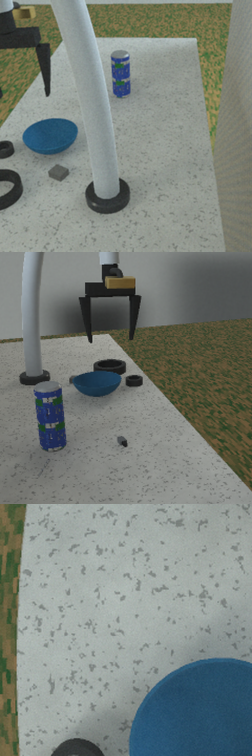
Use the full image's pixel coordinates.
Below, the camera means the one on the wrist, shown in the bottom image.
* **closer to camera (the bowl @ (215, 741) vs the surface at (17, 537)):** The bowl @ (215, 741)
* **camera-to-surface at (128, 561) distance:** 11.2 in
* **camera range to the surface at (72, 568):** 11.4 in
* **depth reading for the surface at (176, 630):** 11.1 in
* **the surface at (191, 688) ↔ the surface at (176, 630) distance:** 1.9 in
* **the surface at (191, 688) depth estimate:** 10.7 in
